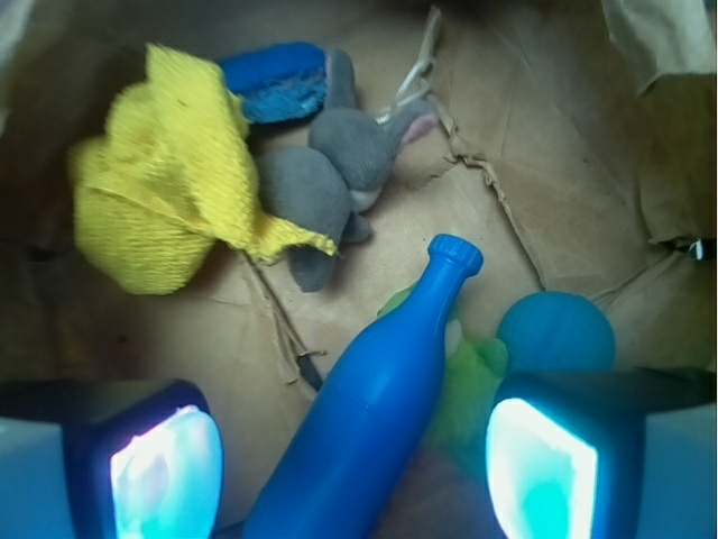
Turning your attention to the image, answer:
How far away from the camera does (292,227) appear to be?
0.390 ft

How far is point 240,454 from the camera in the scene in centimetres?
16.2

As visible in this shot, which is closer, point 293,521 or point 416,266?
point 293,521

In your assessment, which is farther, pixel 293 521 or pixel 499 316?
pixel 499 316

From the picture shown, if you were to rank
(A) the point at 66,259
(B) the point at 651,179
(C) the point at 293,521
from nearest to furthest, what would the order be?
(C) the point at 293,521, (B) the point at 651,179, (A) the point at 66,259

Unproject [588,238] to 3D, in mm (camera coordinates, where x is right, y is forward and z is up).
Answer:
(107, 154, 16)

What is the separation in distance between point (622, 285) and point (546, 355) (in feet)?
0.20

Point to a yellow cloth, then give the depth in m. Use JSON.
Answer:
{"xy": [169, 168], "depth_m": 0.112}

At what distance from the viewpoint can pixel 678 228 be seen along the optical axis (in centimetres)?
13.3

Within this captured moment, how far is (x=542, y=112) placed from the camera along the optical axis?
0.16m

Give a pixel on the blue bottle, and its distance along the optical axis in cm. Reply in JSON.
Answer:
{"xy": [376, 405], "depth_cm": 10.3}

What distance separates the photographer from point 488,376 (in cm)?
12.9

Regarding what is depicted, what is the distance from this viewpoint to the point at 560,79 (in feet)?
0.52

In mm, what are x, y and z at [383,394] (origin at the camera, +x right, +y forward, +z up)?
(12, 104, -34)

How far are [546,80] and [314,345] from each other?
0.523 ft

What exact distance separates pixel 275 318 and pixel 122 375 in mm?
81

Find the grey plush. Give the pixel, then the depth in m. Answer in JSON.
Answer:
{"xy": [331, 181], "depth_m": 0.130}

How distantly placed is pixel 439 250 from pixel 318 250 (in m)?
0.04

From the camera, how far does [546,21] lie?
0.488 feet

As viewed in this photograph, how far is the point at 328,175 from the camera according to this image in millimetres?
130
